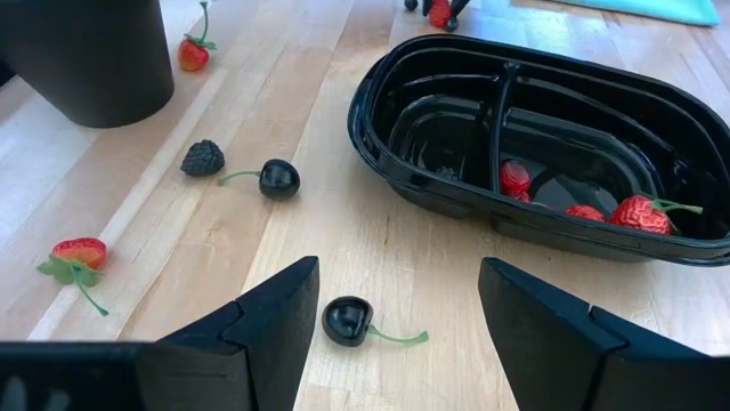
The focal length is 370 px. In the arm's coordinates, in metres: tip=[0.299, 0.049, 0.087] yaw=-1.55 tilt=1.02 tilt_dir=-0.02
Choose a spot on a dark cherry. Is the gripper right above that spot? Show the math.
Dark cherry: pixel (348, 320)
Going straight down, the gripper lands at: (376, 366)
Error right in the image ~ -0.015 m
Error up in the image ~ 0.016 m
Image right, in the arm's axes = (cos(yaw), sin(yaw)) = (cos(-1.55), sin(-1.55)) = (0.021, -1.000)
Image up, in the arm's axes = (-sin(yaw), cos(yaw)) = (1.000, 0.021)
Move = error right * image right + error up * image up = -0.015 * (0.021, -1.000) + 0.016 * (1.000, 0.021) = (0.016, 0.015) m
New position = tip + move = (0.299, 0.049) + (0.016, 0.015) = (0.315, 0.064) m
Distance to move = sqrt(0.016**2 + 0.015**2) = 0.022 m
Lined up (within 0.02 m)? 0.022 >= 0.02, so no
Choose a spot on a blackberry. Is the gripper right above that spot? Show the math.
Blackberry: pixel (202, 158)
Going straight down, the gripper lands at: (376, 366)
Error right in the image ~ -0.113 m
Error up in the image ~ 0.121 m
Image right, in the arm's axes = (cos(yaw), sin(yaw)) = (cos(-1.55), sin(-1.55)) = (0.021, -1.000)
Image up, in the arm's axes = (-sin(yaw), cos(yaw)) = (1.000, 0.021)
Move = error right * image right + error up * image up = -0.113 * (0.021, -1.000) + 0.121 * (1.000, 0.021) = (0.119, 0.116) m
New position = tip + move = (0.299, 0.049) + (0.119, 0.116) = (0.418, 0.165) m
Distance to move = sqrt(0.119**2 + 0.116**2) = 0.166 m
Lined up (within 0.02 m)? 0.166 >= 0.02, so no
